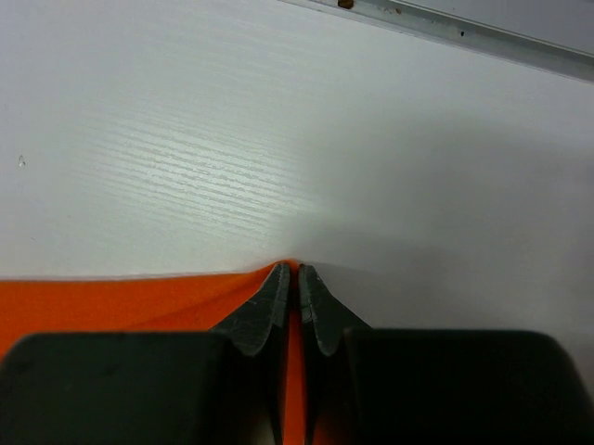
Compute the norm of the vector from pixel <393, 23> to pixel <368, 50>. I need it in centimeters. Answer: About 1.4 centimeters
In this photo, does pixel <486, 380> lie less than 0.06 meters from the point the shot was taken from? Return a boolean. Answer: True
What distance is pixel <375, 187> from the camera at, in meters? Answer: About 0.147 meters
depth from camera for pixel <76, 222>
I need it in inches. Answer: About 6.2 inches
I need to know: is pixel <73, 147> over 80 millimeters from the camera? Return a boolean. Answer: True
